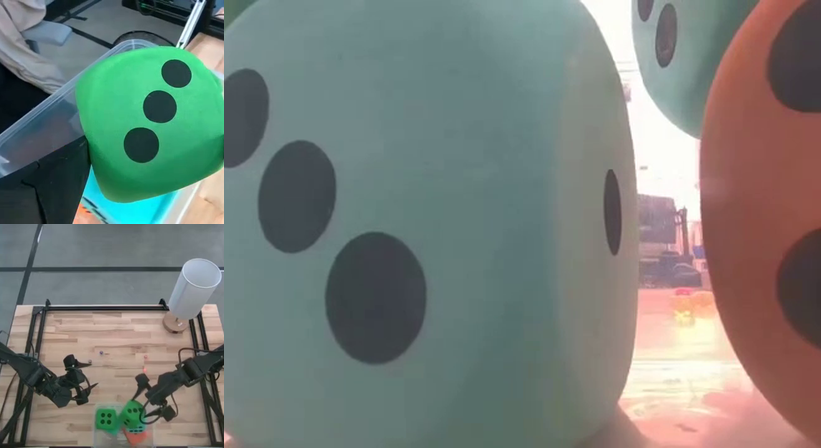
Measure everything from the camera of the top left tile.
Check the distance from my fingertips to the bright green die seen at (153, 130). About 13 millimetres.
